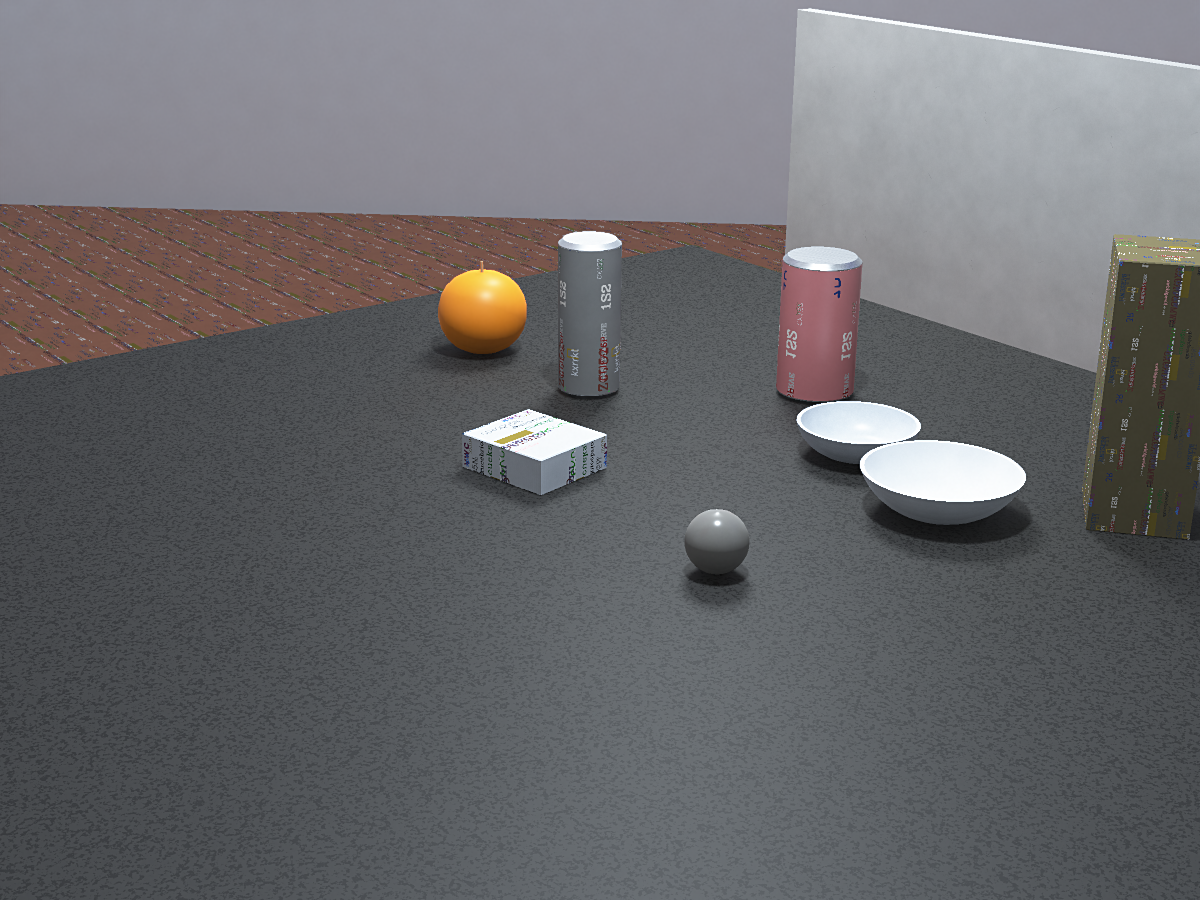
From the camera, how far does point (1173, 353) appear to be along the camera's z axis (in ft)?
3.726

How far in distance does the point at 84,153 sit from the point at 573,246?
4024 millimetres

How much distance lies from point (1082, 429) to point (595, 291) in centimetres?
41.3

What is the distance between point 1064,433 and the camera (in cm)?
137.3

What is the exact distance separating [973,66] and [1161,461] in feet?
2.346

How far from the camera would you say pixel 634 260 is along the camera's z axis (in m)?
1.861

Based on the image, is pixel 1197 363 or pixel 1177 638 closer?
pixel 1177 638

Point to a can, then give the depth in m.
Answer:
(818, 324), 1.401 m

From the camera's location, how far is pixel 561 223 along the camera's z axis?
16.320 feet

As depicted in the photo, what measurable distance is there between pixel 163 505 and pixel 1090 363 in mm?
960

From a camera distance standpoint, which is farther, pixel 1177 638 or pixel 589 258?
pixel 589 258

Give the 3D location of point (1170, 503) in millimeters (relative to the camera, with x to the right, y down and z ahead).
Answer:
(394, 37, 1172)

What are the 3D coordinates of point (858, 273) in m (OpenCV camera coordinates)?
(0.213, -0.146, 1.400)

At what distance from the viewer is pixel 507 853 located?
32.45 inches

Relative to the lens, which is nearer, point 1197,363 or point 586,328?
point 1197,363

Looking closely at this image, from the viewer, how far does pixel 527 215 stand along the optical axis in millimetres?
5028

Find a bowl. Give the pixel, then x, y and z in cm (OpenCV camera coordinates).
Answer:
(854, 428), at (20.3, -1.7, 135.3)

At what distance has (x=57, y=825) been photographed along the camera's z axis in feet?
2.763

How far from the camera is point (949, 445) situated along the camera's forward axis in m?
1.262
